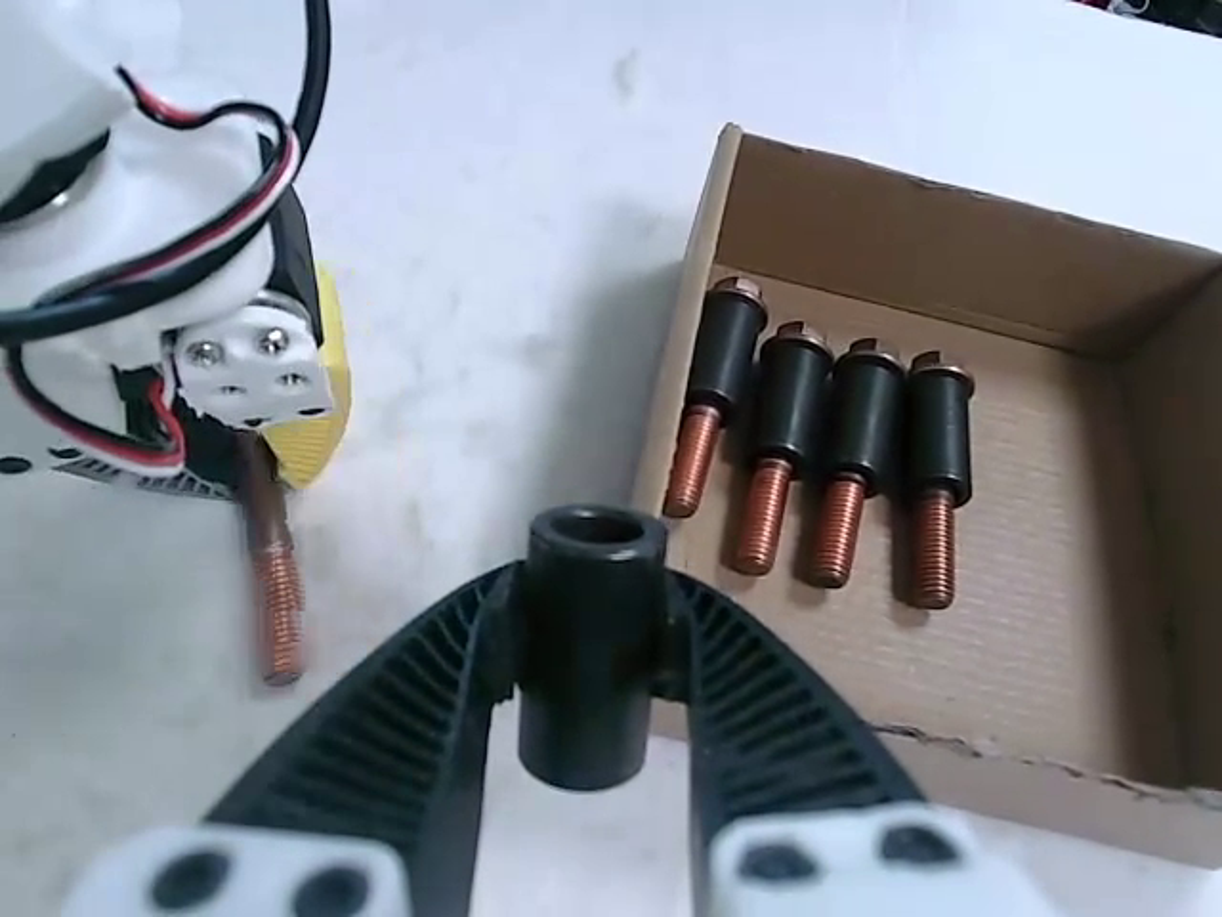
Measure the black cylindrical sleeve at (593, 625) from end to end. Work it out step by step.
Actual size ≈ 4.2 cm
Edge pixels: (591, 790), (596, 507)
Apparent size = √((596 - 591)² + (790 - 507)²) = 283 px
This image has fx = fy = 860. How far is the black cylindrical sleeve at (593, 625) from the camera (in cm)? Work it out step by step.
Distance = focal length · actual size / apparent size = 860 · 4.2 / 283 = 12.8 cm
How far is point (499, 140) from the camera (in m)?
0.290
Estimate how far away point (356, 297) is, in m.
0.246
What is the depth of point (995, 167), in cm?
32.0
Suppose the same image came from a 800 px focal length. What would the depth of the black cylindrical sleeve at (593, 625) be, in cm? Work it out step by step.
Distance = focal length · actual size / apparent size = 800 · 4.2 / 283 = 11.9 cm
